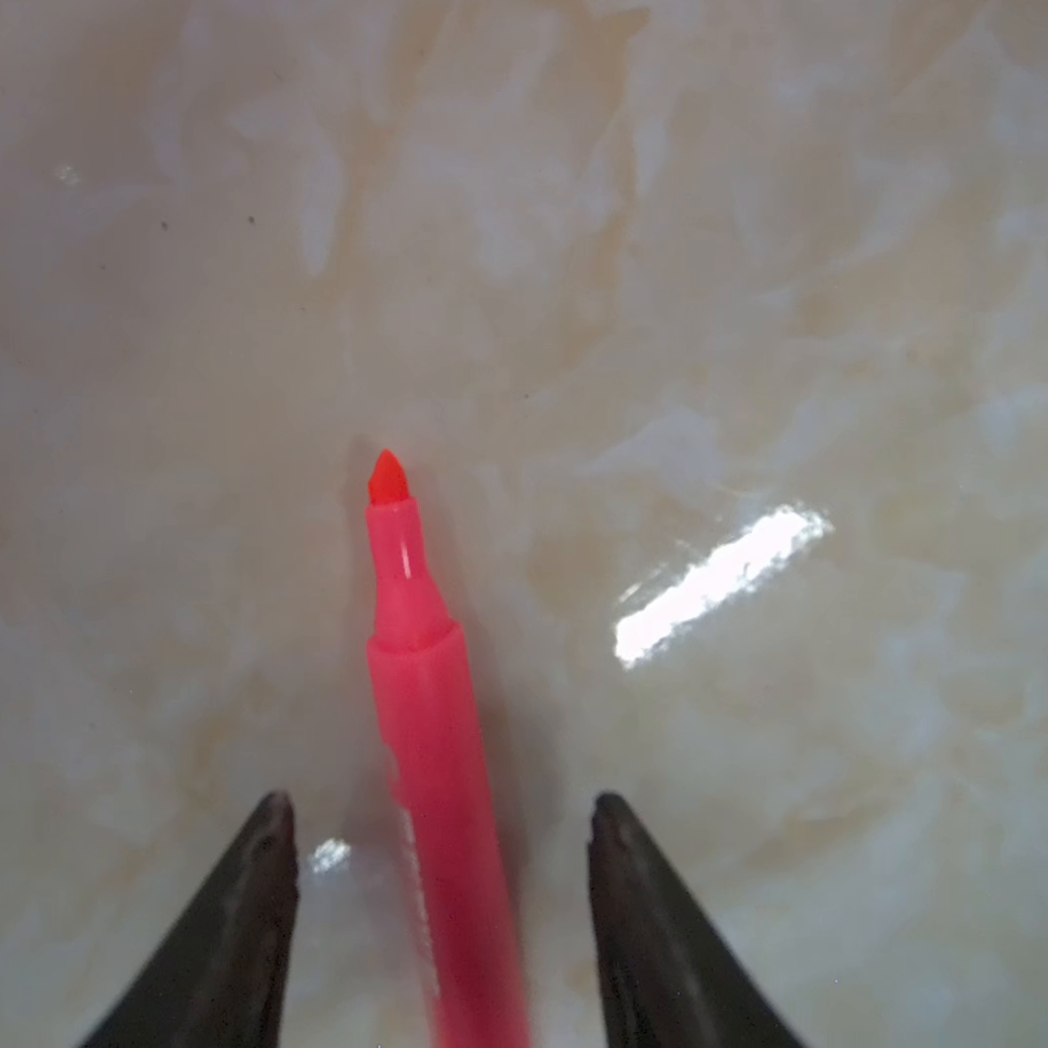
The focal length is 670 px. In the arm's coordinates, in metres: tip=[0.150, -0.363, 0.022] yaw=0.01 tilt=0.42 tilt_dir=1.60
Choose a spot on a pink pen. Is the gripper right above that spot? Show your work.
Pink pen: at (419, 658)
Going straight down, the gripper lands at: (442, 776)
Error right in the picture ≈ -0.003 m
Error up in the picture ≈ 0.022 m
Picture right, in the arm's axes = (cos(yaw), sin(yaw)) = (cos(0.01), sin(0.01)) = (1.000, 0.010)
Picture up, in the arm's axes = (-sin(yaw), cos(yaw)) = (-0.010, 1.000)
Move = error right * picture right + error up * picture up = -0.003 * (1.000, 0.010) + 0.022 * (-0.010, 1.000) = (-0.003, 0.022) m
Goal = tip + move = (0.150, -0.363) + (-0.003, 0.022) = (0.147, -0.341) m
Distance to move = sqrt((-0.003)^2 + 0.022^2) = 0.022 m
Lined up (within 0.02 m)? 0.022 >= 0.02, so no
